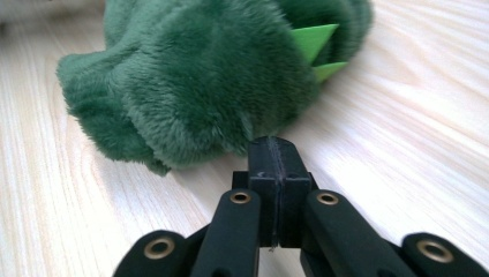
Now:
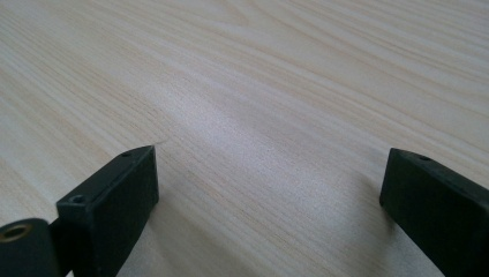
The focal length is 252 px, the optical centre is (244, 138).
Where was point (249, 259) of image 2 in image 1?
out of view
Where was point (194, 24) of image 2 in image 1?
[353, 78]
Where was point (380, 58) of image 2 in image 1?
out of view
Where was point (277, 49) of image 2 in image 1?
[453, 118]
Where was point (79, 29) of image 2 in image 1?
hidden
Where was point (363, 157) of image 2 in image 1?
out of view
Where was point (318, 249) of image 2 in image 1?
out of view
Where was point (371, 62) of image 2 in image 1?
out of view
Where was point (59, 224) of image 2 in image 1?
on the gripper
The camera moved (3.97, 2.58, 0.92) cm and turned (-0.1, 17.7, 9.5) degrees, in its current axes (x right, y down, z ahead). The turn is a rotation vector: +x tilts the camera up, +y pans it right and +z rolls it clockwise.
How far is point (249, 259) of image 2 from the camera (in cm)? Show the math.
Same point in image 1: out of view, so can't triangulate
Depth by eye ≈ 9.0 cm
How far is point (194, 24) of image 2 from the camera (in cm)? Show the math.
Same point in image 1: (353, 78)
Lens distortion: small
Corrected for the turn = (353, 78) rotated by (0.1, -17.7, -9.5) degrees = (259, 72)
Parallax in x = 259 - 194 = 65 px
Pixels from centre = 259 - 244 = 15 px
Depth = (focal length · move right - pixels from centre · move ahead) / parallax = (252 · 3.97 - 15 · 0.92) / 65 = (1000.44 - 13.8) / 65 = 986.64 / 65 = 15.2 cm
